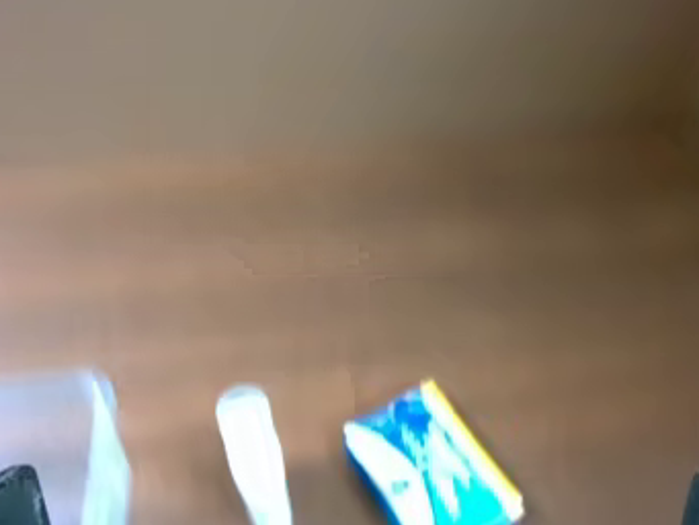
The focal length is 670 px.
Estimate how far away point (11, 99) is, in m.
0.627
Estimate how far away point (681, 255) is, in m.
0.651
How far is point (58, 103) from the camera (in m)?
0.641
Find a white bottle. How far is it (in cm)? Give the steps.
Pixel: (253, 446)
Edges: (231, 475), (281, 462)
Size in pixels = √((281 - 231)² + (475 - 462)²) = 52 px
True size ≈ 3.0 cm
Depth = focal length · true size / size in pixels = 670 · 3.0 / 52 = 38.7 cm
